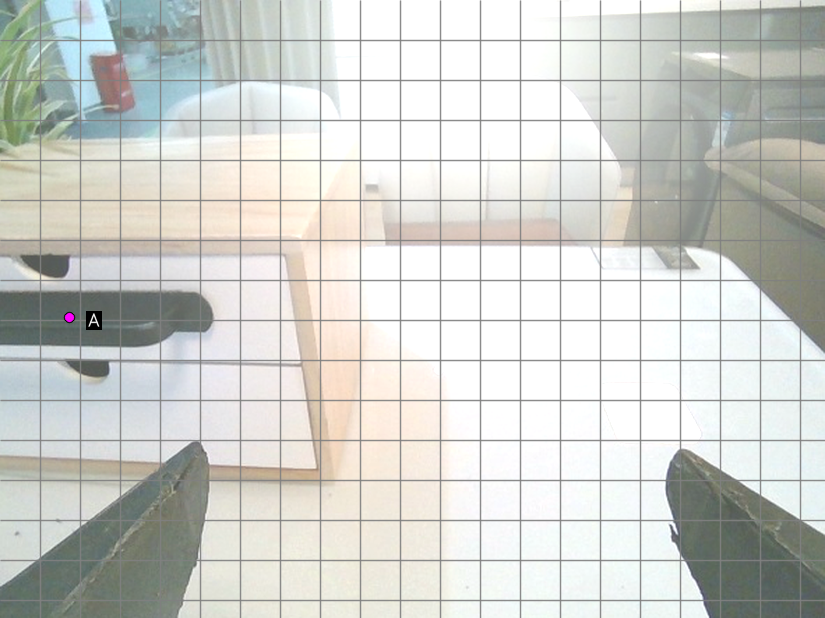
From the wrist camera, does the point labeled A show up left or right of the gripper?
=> left
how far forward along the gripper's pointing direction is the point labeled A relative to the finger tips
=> Approx. 23.0 centimeters.
